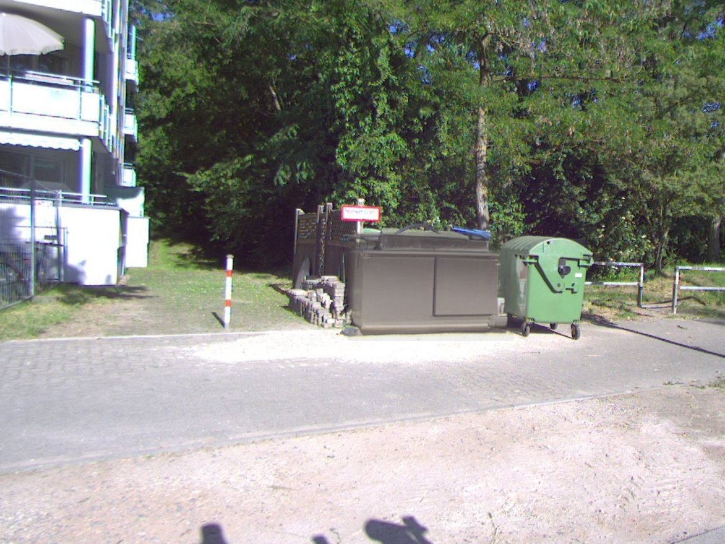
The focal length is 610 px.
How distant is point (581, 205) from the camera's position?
21286 millimetres

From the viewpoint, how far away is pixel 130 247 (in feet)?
79.9

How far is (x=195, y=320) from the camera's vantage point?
29.3 feet

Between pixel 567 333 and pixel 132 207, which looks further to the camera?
pixel 132 207

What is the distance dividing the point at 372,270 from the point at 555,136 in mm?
8851

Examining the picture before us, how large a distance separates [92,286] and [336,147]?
227 inches

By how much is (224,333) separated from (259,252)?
626 inches

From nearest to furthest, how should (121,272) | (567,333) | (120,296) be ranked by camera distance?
(567,333)
(120,296)
(121,272)

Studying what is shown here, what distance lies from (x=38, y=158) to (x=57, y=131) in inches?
228

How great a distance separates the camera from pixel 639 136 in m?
12.9

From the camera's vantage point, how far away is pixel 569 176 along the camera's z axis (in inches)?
909

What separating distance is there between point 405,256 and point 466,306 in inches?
57.8

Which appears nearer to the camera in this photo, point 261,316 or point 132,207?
point 261,316

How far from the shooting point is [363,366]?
21.6ft

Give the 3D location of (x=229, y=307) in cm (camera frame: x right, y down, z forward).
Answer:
(-212, 55, 1039)

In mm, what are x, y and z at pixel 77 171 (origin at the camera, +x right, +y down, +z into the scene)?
(-6770, -2351, 15905)

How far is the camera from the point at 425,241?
9.82 m

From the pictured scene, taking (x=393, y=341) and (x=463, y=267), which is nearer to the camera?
(x=393, y=341)

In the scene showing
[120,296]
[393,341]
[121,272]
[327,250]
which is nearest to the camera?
[393,341]

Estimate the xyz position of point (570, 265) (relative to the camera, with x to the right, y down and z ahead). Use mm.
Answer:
(3069, -100, 8672)

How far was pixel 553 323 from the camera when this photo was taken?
9667 mm

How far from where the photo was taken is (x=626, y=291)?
15521mm

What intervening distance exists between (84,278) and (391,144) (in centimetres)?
799
